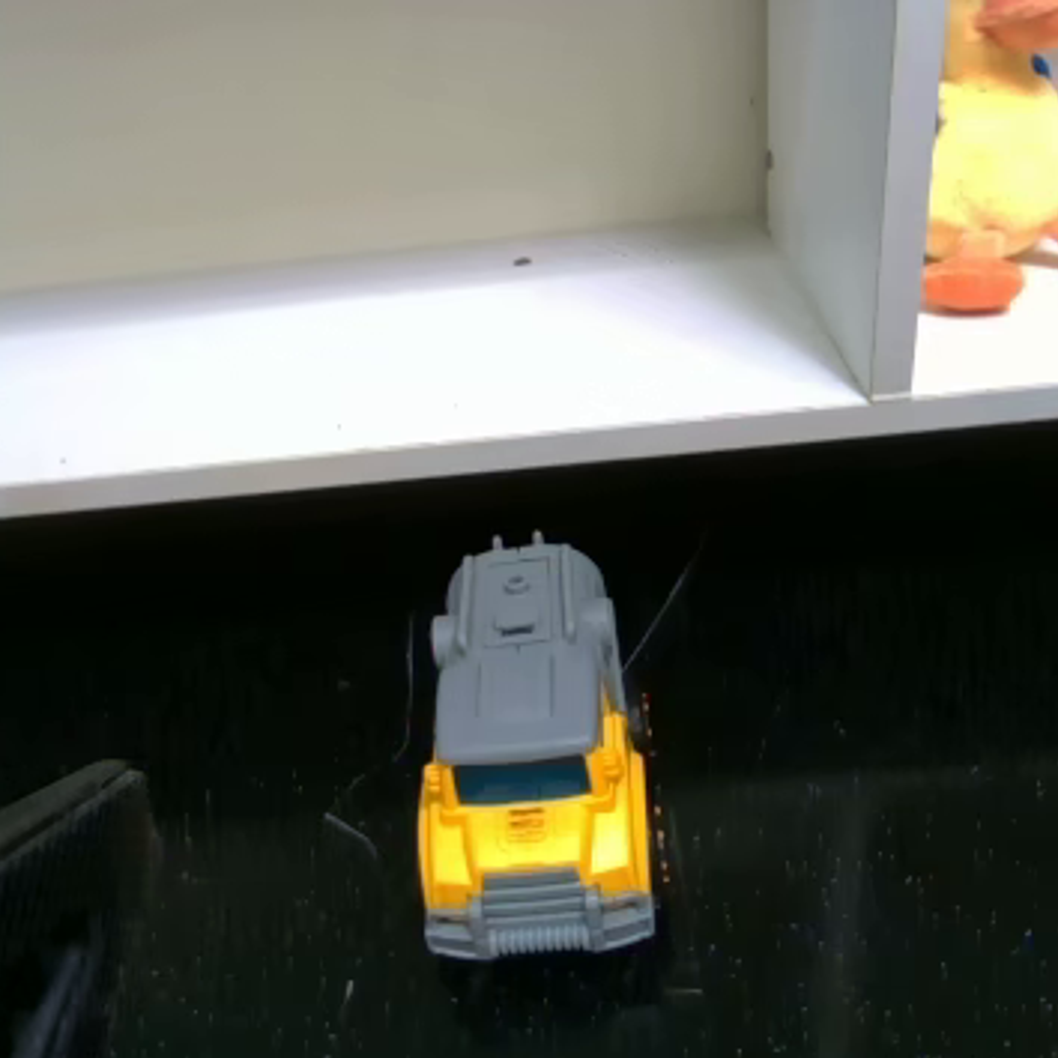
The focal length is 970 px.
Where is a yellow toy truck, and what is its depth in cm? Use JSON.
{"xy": [536, 853], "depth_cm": 23.1}
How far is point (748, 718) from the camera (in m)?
0.320
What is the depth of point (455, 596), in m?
0.283
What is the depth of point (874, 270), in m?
0.279
